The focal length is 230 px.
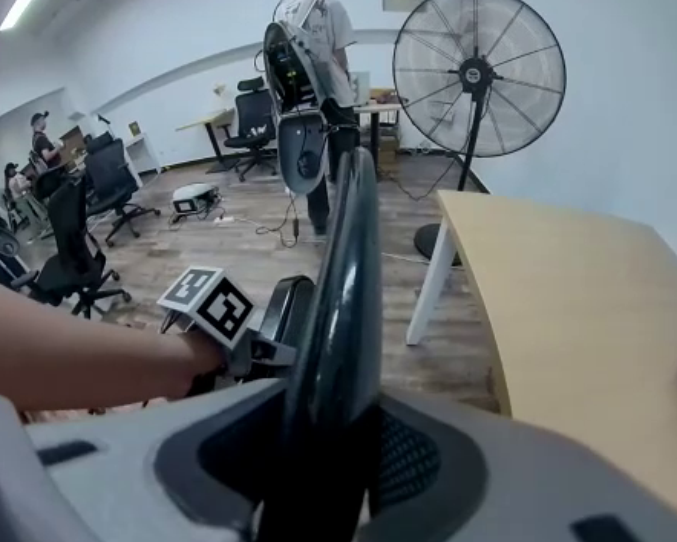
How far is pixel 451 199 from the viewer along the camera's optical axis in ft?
1.883

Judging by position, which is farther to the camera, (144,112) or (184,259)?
(144,112)

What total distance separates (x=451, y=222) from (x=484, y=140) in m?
0.886

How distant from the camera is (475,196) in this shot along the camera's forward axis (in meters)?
0.582

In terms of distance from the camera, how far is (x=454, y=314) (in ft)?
3.970

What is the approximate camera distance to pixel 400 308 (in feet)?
4.133

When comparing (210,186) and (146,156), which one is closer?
(210,186)

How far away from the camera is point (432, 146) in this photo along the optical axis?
2816mm

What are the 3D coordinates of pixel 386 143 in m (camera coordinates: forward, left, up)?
(2.633, -0.611, 1.583)

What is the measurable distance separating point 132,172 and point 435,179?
4.590 meters

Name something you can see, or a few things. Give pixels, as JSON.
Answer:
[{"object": "floor fan", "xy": [475, 72]}, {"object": "standing person", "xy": [314, 34]}]

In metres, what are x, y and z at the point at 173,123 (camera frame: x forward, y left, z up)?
(2.724, 2.522, 2.325)

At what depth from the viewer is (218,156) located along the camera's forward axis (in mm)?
2948

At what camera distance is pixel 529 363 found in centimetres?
27.2

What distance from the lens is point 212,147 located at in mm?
3036

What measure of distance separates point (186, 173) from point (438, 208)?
3596 millimetres

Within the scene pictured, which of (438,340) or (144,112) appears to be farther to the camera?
(144,112)

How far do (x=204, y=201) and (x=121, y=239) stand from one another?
3.558 feet
